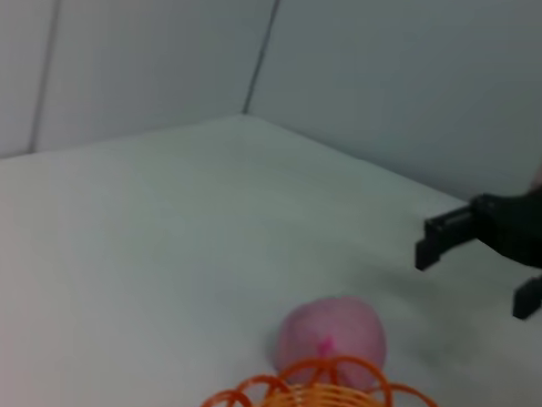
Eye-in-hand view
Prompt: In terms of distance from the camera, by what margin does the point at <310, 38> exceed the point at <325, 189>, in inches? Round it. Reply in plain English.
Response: Estimated 5 in.

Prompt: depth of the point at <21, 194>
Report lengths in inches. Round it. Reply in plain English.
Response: I'd estimate 19 in.

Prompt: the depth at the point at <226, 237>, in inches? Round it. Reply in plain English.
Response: The camera is 21 in from the point at <226, 237>.

